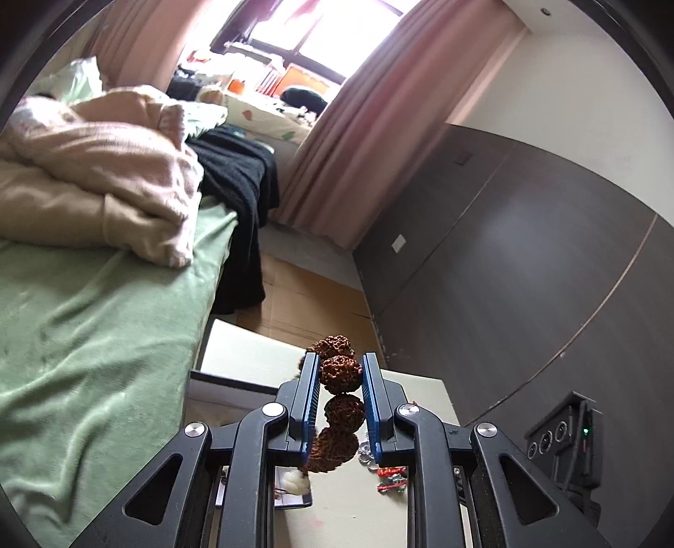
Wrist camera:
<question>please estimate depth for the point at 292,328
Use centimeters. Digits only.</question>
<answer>103.9</answer>
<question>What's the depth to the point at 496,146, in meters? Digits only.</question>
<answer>0.935</answer>
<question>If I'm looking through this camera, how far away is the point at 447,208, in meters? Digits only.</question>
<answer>1.147</answer>
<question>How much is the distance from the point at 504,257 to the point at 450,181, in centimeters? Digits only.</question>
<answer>59.6</answer>
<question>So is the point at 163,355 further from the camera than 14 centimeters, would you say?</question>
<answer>Yes</answer>
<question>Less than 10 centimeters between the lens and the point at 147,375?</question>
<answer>No</answer>
